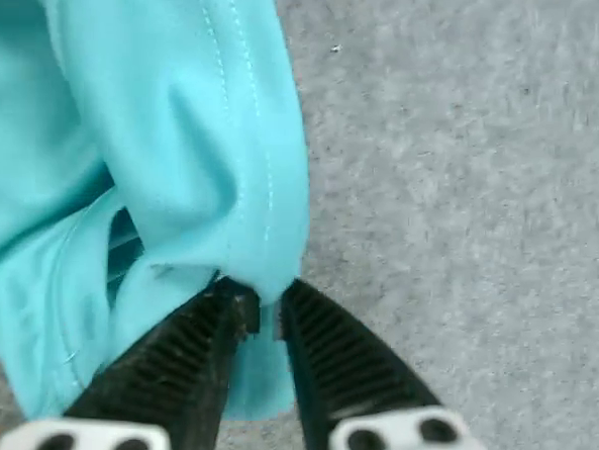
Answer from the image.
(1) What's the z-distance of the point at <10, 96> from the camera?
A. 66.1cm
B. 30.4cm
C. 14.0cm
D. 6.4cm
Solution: C. 14.0cm
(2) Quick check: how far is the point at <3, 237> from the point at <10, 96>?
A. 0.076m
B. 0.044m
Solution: B. 0.044m
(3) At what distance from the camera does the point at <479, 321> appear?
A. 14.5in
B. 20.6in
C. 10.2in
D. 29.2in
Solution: C. 10.2in
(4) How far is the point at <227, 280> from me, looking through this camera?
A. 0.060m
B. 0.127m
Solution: B. 0.127m
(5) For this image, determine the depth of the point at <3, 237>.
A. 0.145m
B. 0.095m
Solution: A. 0.145m
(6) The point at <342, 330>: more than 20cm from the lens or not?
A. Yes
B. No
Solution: B. No
